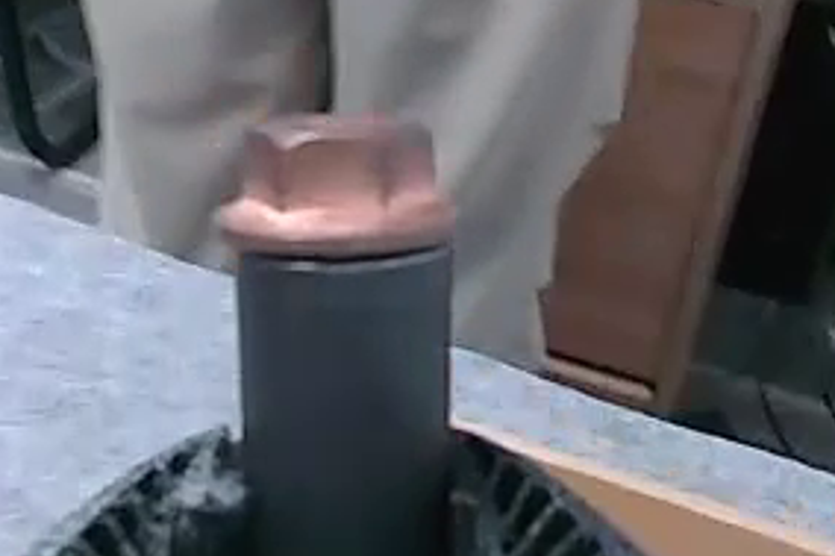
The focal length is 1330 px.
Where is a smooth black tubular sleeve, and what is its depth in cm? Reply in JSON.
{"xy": [342, 333], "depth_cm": 11.5}
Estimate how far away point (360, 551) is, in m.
0.122
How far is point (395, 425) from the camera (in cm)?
11.9
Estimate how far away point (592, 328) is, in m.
1.269
